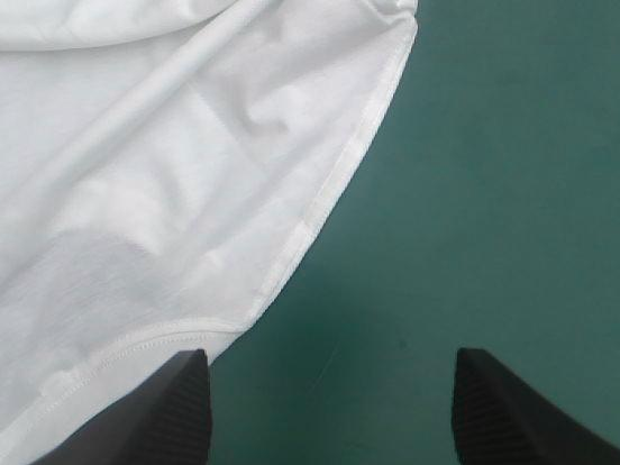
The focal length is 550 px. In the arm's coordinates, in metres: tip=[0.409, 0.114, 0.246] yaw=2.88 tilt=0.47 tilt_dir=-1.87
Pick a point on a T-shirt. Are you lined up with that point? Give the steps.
T-shirt: at (133, 169)
Where the gripper would land: (317, 341)
Error right in the picture ≈ -0.094 m
Error up in the picture ≈ 0.084 m
Picture right, in the arm's axes = (cos(yaw), sin(yaw)) = (cos(2.88), sin(2.88)) = (-0.966, 0.259)
Picture up, in the arm's axes = (-sin(yaw), cos(yaw)) = (-0.259, -0.966)
Move = error right * picture right + error up * picture up = -0.094 * (-0.966, 0.259) + 0.084 * (-0.259, -0.966) = (0.069, -0.105) m
Goal = tip + move = (0.409, 0.114) + (0.069, -0.105) = (0.478, 0.009) m
Distance to move = sqrt(0.069^2 + (-0.105)^2) = 0.126 m
Lined up (within 0.02 m)? 0.126 >= 0.02, so no
